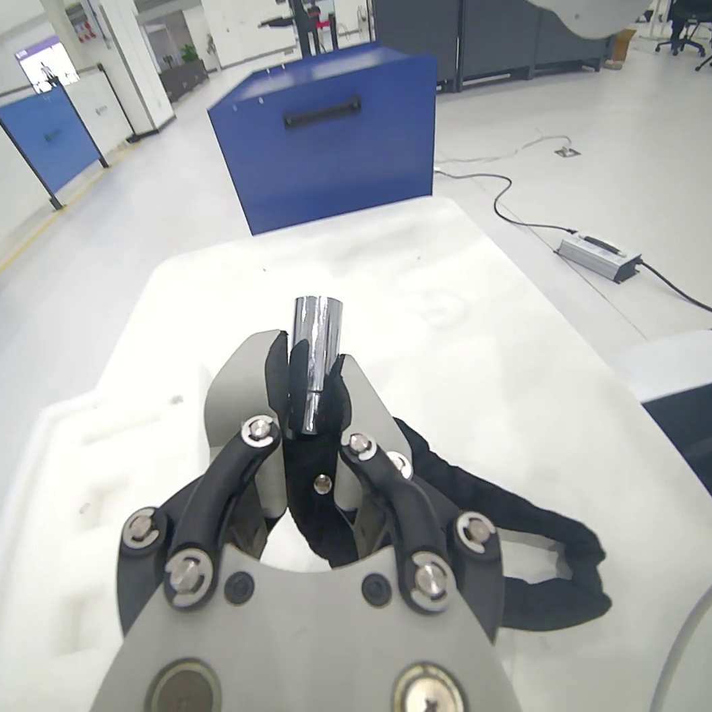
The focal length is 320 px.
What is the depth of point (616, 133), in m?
1.976
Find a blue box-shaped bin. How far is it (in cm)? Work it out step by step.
Pixel: (318, 137)
Edges: (224, 158), (434, 110)
Apparent span = √((434 - 224)² + (158 - 110)²) = 215 px
Physical span ≈ 39.8 cm
Distance = focal length × physical span / apparent span = 320 × 39.8 / 215 = 59.2 cm
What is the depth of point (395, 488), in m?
0.077
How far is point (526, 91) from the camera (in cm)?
289.5
